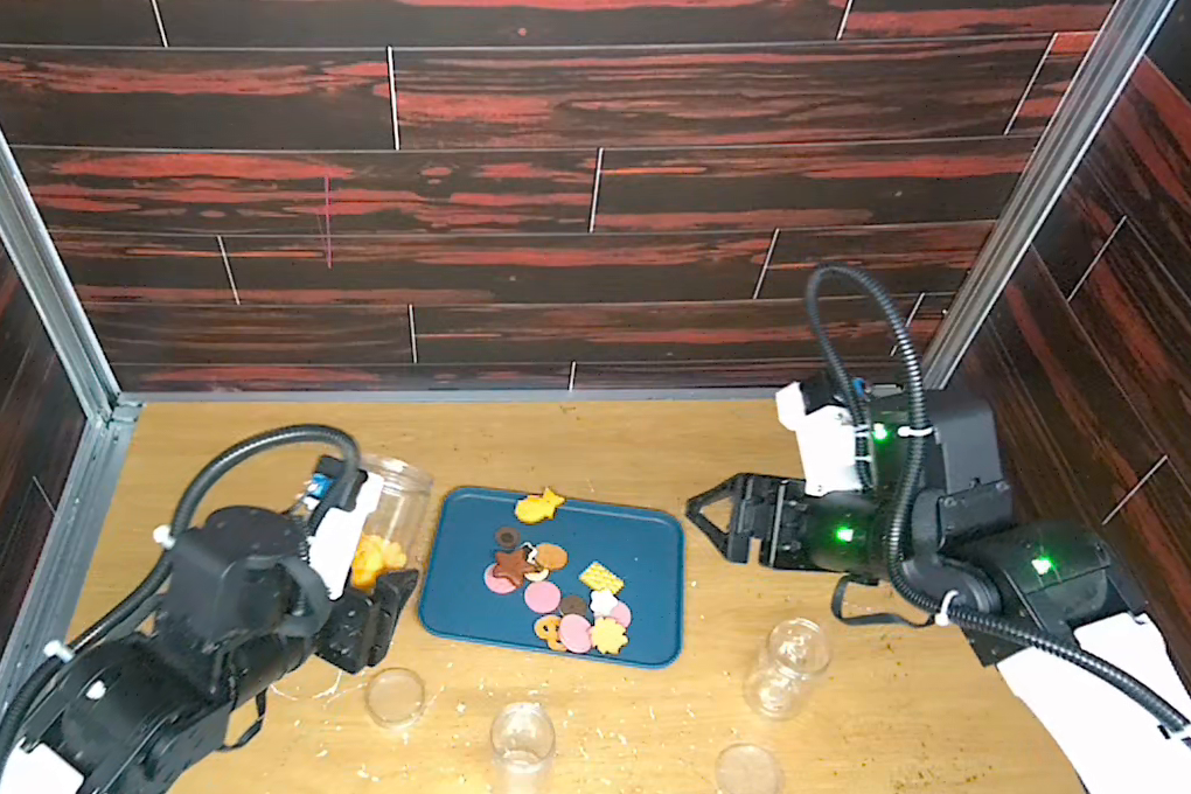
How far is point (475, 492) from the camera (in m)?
1.116
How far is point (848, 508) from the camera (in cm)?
58.7
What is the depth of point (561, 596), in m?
1.009
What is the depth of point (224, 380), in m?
1.243
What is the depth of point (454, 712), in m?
0.929
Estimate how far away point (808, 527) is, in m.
0.606
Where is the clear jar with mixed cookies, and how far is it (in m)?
(523, 749), 0.905 m
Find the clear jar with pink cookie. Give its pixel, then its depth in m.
(796, 645), 0.860 m
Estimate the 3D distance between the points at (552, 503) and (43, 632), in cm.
63.1
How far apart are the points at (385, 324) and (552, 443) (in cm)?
27.8
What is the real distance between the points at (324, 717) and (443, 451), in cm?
40.0
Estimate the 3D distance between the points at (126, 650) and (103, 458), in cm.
77.6
